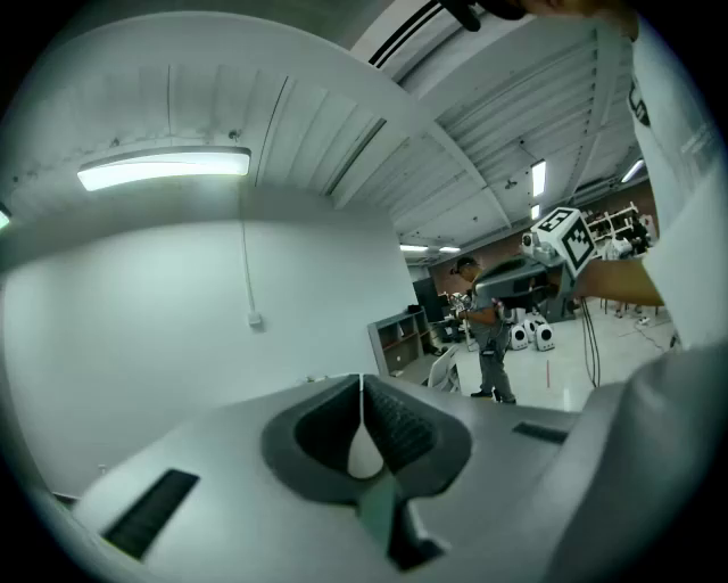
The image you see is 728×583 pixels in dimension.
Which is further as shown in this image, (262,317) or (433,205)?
(433,205)

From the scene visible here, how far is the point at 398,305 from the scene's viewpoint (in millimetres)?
2037

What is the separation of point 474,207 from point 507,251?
8.500 feet

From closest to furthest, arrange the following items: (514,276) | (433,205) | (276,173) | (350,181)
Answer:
(514,276), (276,173), (350,181), (433,205)

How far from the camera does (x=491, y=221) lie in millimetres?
3799

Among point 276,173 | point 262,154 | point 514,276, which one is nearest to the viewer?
point 514,276

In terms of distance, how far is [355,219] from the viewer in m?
1.966

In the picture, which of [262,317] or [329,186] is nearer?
[262,317]

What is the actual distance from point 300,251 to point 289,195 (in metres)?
0.635

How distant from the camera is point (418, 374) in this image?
5.039 ft

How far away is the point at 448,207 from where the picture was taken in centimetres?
278.3

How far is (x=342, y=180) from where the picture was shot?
5.295 ft

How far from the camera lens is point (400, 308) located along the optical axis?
205.1 cm

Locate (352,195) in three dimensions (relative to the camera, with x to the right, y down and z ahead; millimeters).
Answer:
(-113, -999, 1646)

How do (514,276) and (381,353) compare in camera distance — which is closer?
(514,276)

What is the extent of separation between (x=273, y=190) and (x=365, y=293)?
1.394 meters

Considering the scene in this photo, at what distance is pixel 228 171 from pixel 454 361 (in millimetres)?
2612

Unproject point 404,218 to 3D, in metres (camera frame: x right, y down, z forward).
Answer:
(0.742, -1.314, 2.893)

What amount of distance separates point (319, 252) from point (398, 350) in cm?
132.9

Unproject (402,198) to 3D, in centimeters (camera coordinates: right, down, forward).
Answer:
(56.9, -134.9, 228.8)

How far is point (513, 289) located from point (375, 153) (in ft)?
5.219

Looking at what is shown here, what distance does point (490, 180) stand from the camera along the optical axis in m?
1.888

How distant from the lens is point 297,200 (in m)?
1.559
